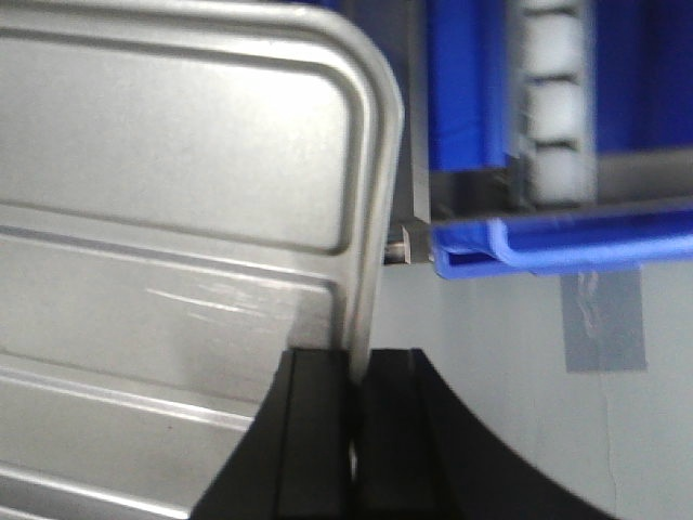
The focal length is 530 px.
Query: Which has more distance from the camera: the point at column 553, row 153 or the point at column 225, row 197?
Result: point at column 553, row 153
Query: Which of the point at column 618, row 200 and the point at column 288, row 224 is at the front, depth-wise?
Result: point at column 288, row 224
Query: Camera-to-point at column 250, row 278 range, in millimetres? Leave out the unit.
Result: 134
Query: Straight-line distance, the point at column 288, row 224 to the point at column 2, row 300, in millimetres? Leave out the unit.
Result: 88
